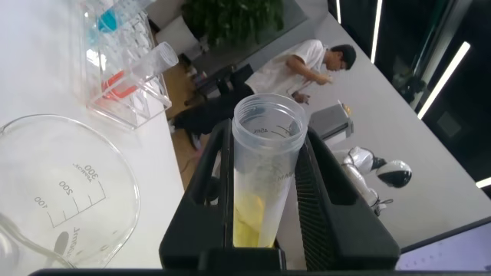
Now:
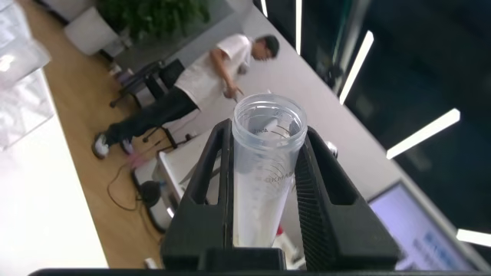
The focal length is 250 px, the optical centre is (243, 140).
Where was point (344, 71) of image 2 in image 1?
[427, 85]
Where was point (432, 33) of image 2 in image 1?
out of view
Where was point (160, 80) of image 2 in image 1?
[230, 84]
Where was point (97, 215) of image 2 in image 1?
hidden
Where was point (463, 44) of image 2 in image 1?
out of view
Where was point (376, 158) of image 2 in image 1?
[462, 185]
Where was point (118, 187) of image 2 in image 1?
[185, 178]
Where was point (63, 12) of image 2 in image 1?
[156, 21]
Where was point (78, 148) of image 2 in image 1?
hidden
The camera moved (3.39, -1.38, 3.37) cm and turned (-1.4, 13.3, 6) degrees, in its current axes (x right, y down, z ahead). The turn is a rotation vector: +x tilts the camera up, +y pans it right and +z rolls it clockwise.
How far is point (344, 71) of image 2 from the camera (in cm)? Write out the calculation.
In image 1: (427, 85)
Lens distortion: small
Corrected for the turn = (427, 85) rotated by (1.4, -13.3, -6) degrees = (344, 72)
Disparity in y = 72 - 71 = 1 px, too small to triangulate
Estimated depth ≈ 431.6 cm
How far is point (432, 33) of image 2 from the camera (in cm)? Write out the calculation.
In image 1: out of view, so can't triangulate
Estimated depth ≈ 284.3 cm
